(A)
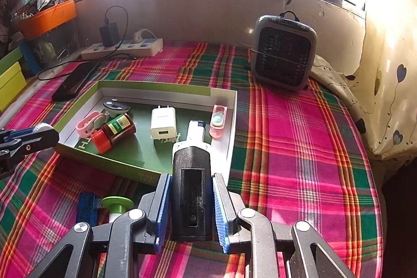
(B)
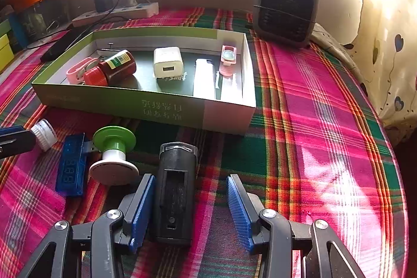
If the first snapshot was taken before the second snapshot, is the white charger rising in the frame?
yes
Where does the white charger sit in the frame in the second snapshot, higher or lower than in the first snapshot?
higher
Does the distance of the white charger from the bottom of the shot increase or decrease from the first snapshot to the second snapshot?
increase
